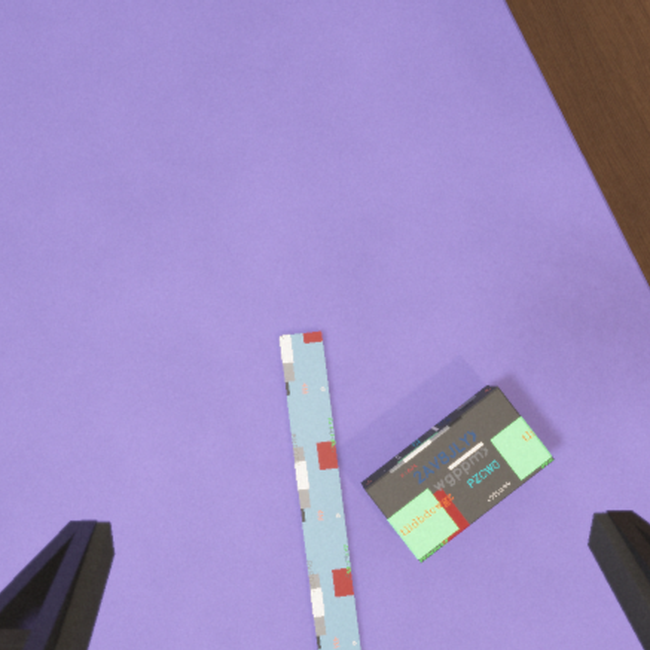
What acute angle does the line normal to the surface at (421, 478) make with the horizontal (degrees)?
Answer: 90°
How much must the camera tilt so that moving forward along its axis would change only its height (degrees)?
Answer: 4°
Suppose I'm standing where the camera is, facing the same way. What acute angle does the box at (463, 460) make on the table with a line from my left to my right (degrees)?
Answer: 38°
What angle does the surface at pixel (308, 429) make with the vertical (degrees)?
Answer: 90°
